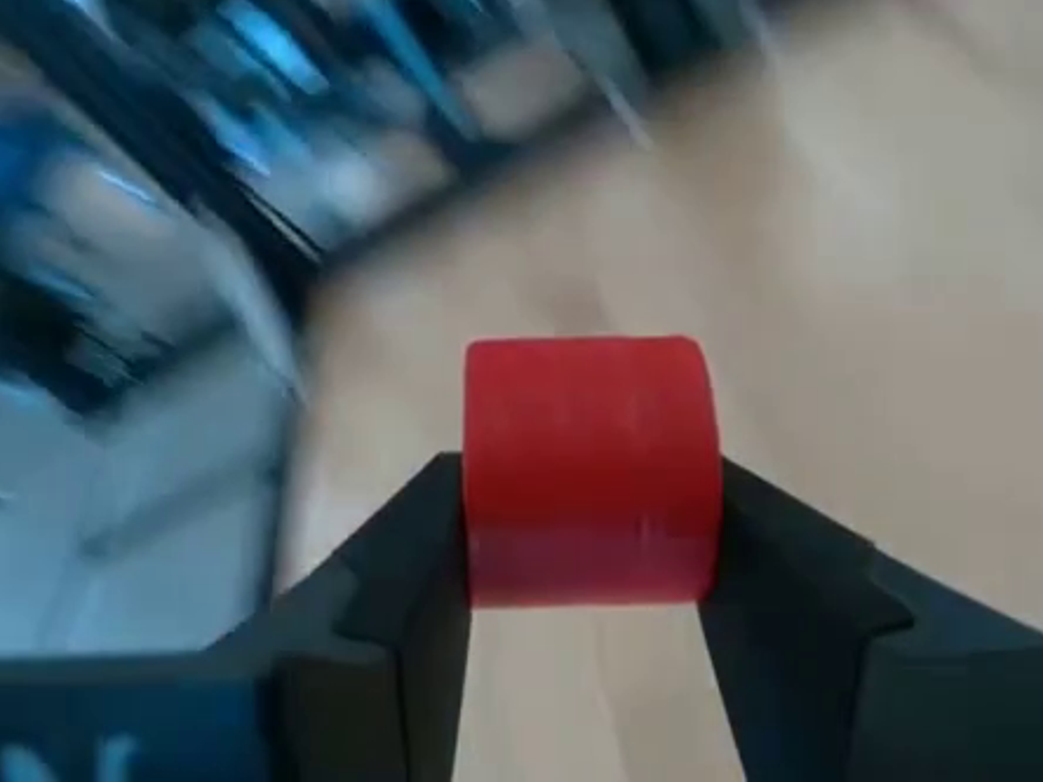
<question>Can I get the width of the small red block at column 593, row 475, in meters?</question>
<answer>0.030 m</answer>
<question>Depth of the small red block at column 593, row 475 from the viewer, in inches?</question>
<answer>3.3 in</answer>
